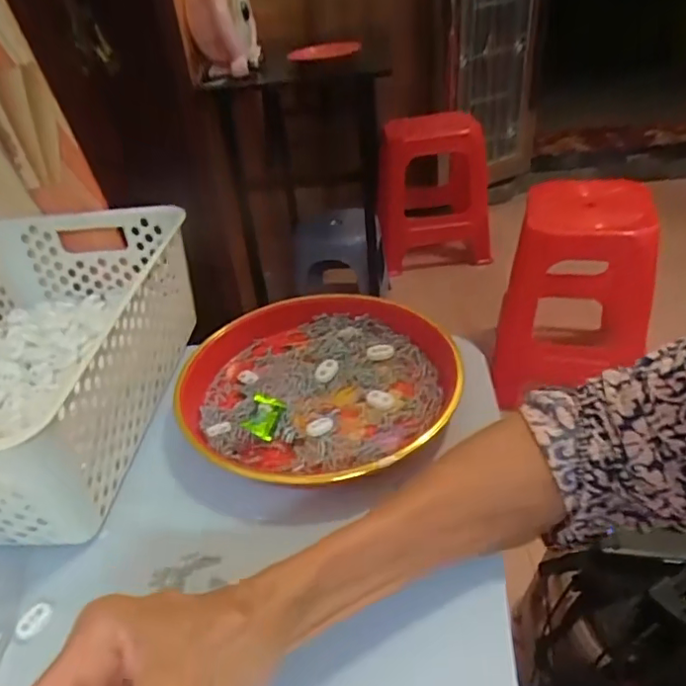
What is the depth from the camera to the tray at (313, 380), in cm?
44.8
